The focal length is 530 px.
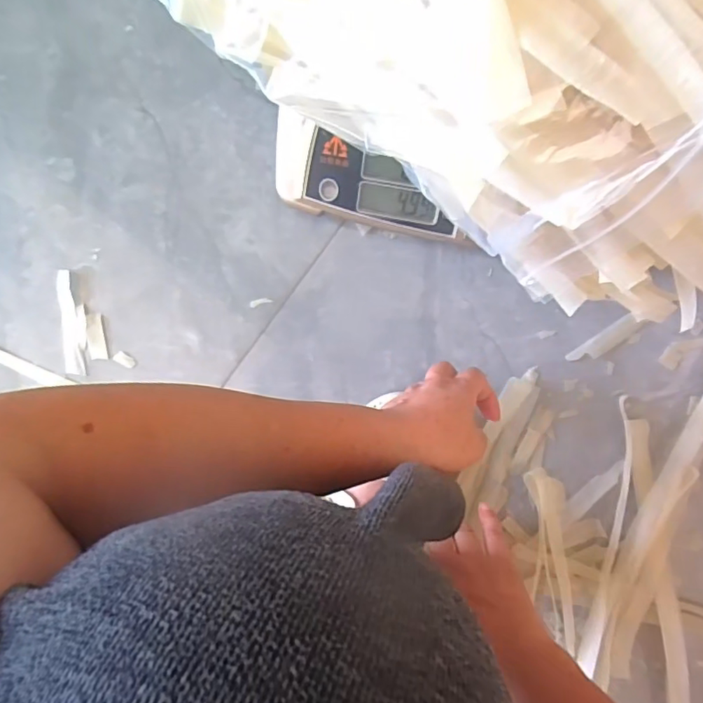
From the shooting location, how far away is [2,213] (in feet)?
1.770

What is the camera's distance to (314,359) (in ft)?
1.697

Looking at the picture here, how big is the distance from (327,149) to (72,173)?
10.61 inches

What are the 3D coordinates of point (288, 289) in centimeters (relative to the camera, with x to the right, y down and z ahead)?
(-6.1, -6.0, 51.6)

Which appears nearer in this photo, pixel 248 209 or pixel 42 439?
pixel 42 439

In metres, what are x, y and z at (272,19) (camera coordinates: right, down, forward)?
(-0.044, -0.184, 0.294)

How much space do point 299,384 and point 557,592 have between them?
0.302 m

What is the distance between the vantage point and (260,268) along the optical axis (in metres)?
0.518

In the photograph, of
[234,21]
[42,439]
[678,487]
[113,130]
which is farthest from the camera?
[113,130]

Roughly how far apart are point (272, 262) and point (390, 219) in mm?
122

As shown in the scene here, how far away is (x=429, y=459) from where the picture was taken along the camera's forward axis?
338 millimetres

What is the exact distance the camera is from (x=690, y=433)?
0.480 meters

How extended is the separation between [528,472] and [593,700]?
204mm

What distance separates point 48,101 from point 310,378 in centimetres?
38.4

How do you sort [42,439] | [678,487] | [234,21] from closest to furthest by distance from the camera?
[42,439] < [234,21] < [678,487]

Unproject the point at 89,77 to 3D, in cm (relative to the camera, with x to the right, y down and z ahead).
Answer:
(-26.3, -27.5, 53.3)

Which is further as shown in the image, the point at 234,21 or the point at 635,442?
the point at 635,442

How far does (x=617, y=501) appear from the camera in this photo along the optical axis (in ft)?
1.607

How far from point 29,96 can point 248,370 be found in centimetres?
35.6

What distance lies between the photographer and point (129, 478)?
219 mm

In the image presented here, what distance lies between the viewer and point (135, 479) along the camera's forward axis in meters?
0.220

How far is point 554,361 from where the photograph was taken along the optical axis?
49.7 centimetres
